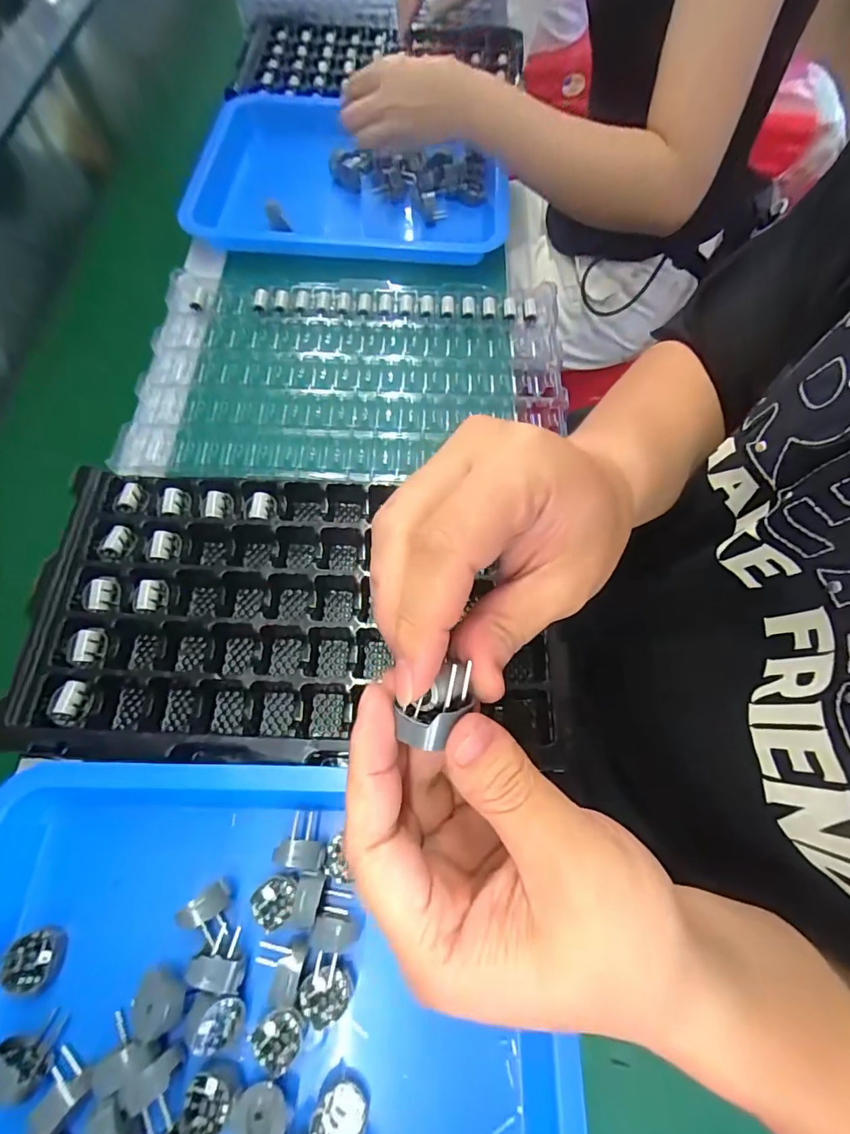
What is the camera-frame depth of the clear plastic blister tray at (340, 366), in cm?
43.2
